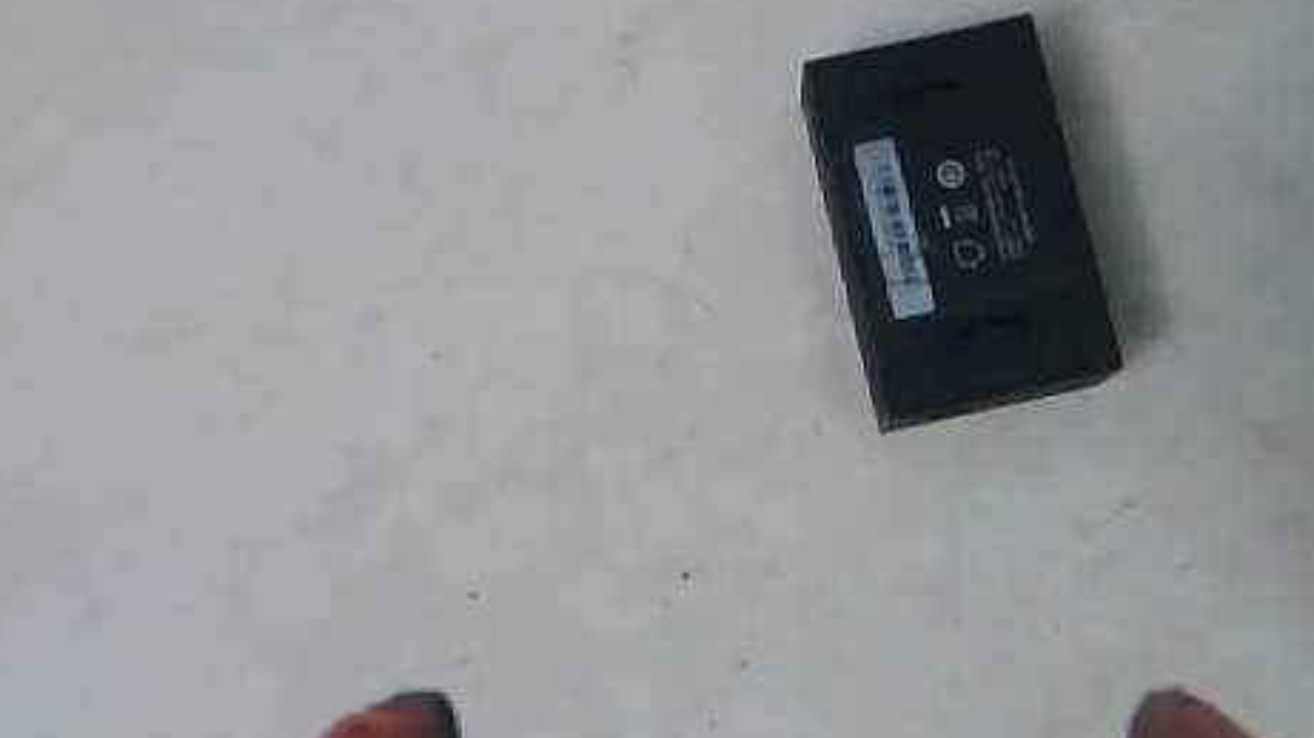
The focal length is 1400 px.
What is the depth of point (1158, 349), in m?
0.324
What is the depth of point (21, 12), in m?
0.332
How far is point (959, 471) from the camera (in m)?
0.318
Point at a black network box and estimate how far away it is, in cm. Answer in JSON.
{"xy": [961, 232], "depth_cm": 30.4}
